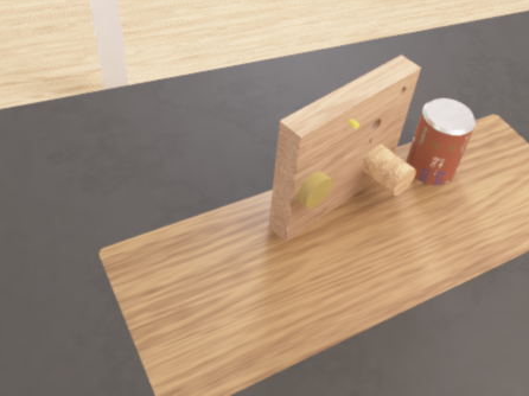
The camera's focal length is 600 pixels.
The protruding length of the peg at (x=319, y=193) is 0.016 metres.
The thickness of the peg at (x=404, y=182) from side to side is 0.044 metres.
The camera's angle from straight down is 41°.
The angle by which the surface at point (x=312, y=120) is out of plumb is 90°.
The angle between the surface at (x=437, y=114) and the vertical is 90°.
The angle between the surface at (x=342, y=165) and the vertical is 0°.
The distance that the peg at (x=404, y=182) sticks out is 0.058 metres.
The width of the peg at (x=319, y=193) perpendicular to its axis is 0.045 metres.
